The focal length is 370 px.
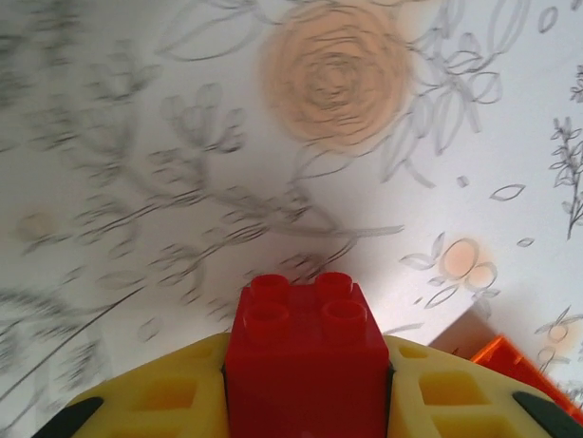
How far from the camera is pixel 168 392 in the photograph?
0.226 ft

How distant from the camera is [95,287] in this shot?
0.346 ft

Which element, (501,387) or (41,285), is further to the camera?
(41,285)

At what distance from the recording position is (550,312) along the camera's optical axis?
0.118 m

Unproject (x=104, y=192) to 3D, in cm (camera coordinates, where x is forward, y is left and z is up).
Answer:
(9.9, 5.0, 0.7)

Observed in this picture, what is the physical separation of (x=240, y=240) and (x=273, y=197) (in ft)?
0.051

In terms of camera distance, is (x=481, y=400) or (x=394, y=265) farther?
(x=394, y=265)

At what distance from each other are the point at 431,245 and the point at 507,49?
0.058 m

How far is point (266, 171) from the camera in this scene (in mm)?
101

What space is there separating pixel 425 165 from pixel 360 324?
0.182 ft

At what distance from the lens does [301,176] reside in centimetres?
10.2

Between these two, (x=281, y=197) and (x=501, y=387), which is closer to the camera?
(x=501, y=387)

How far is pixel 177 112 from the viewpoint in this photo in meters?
0.096

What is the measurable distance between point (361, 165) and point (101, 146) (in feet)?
0.228

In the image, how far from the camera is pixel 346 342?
69 millimetres

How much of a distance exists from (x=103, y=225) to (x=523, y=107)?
0.122 m

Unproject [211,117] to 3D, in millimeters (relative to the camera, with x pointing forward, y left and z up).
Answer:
(97, 21, 27)

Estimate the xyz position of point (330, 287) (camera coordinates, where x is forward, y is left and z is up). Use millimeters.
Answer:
(86, -9, -16)

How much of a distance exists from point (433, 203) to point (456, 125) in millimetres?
23

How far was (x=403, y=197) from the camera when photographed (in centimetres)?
10.6

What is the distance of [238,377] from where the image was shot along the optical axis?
0.070 meters
